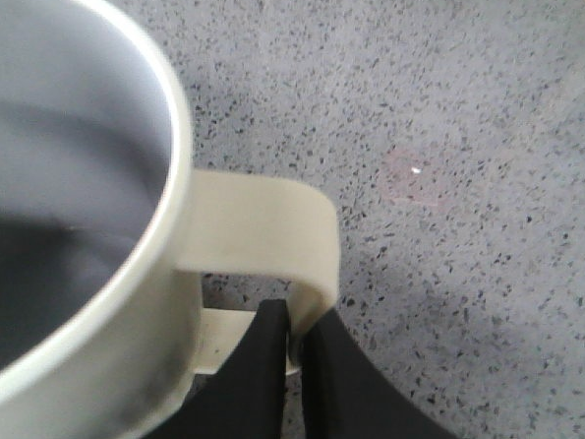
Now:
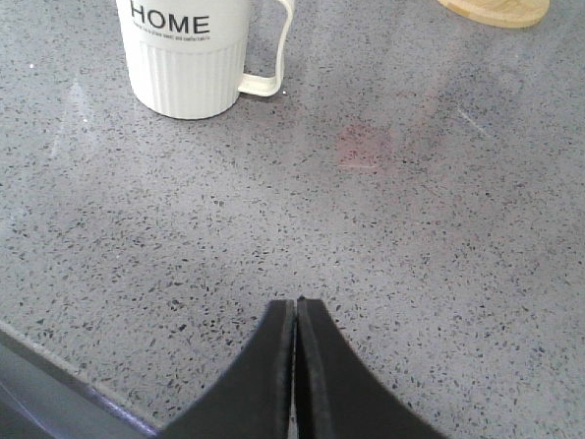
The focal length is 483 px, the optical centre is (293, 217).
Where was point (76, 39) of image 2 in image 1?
out of view
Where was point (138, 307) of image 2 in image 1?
out of view
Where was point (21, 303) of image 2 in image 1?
out of view
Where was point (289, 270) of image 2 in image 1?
out of view
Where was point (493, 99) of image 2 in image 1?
out of view
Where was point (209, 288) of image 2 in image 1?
out of view
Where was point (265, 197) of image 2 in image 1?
out of view
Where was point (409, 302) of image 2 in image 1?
out of view
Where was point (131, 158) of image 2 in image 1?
out of view
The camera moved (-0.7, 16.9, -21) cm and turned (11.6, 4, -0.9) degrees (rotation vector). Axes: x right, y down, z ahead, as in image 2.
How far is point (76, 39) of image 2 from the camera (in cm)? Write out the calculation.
Same point in image 1: out of view, so can't triangulate
Depth by eye ≈ 34.6 cm
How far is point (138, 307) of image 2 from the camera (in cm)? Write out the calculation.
Same point in image 1: out of view, so can't triangulate
Depth by eye ≈ 24.0 cm
